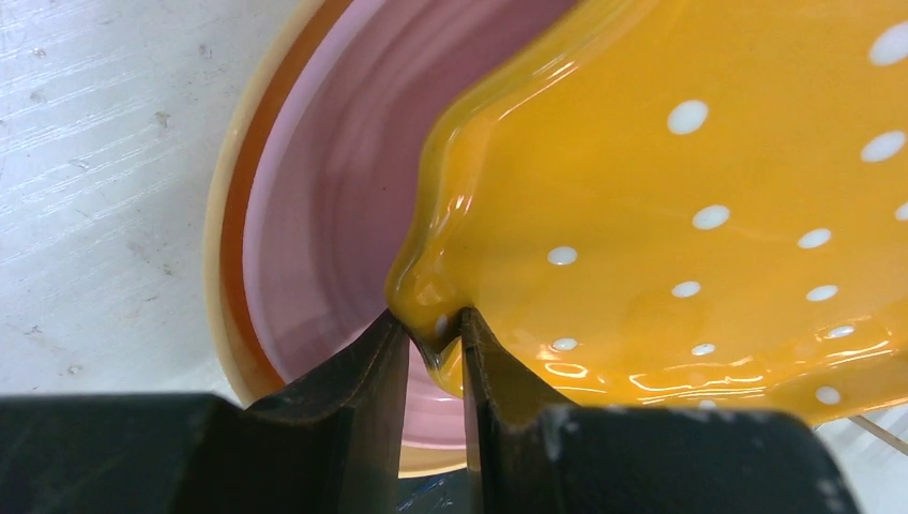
Question: Compared with the spot now at the image centre, does the tan plate @ [254, 379] slip out of the picture earlier or later when the camera turns right?
[1] earlier [2] later
Answer: [1] earlier

Question: Compared with the left side of the image, does the right side show less or more of the tan plate @ [254, 379]?
[1] less [2] more
Answer: [1] less

